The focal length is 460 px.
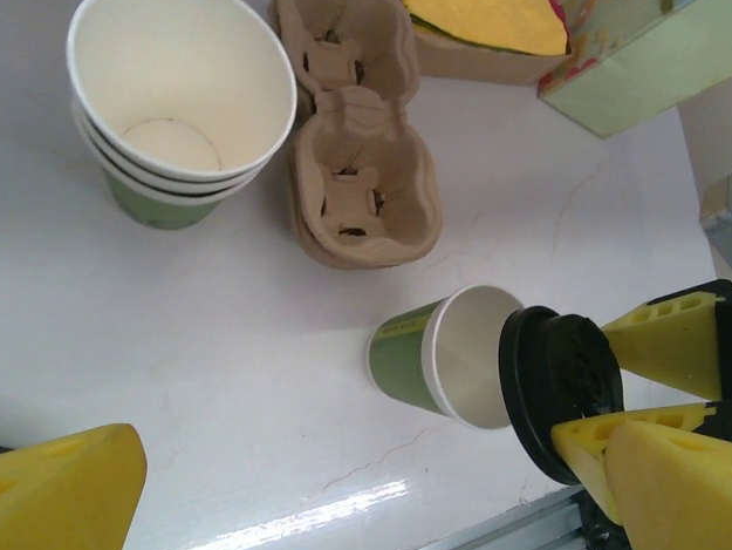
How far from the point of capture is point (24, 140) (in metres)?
0.28

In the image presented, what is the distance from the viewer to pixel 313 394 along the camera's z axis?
0.33 m

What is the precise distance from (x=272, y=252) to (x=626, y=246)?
425mm

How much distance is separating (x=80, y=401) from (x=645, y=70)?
544 mm

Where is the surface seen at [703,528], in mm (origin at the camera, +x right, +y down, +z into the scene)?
(50, 38, 68)

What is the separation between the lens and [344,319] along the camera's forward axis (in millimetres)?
355

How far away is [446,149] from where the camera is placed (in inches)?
17.04

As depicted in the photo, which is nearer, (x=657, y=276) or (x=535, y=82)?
(x=535, y=82)

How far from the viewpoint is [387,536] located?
341mm

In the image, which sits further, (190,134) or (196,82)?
(190,134)

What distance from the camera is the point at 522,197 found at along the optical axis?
18.53 inches

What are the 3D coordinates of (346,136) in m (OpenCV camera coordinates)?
(-0.014, -0.094, 0.312)

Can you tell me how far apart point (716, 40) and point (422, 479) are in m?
0.45

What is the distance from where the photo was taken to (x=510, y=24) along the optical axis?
423 mm

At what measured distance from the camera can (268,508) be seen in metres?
0.31

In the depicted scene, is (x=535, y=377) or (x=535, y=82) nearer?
(x=535, y=377)

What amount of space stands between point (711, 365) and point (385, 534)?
24.5 cm

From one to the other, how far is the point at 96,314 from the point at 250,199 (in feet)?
0.41

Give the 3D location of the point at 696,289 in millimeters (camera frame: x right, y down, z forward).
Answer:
(165, 7, 228)

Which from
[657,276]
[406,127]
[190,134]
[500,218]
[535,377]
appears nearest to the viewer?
[535,377]

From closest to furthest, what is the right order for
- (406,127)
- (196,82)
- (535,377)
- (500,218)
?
1. (535,377)
2. (196,82)
3. (406,127)
4. (500,218)

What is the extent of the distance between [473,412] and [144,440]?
0.655 feet

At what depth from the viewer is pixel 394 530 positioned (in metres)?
0.34
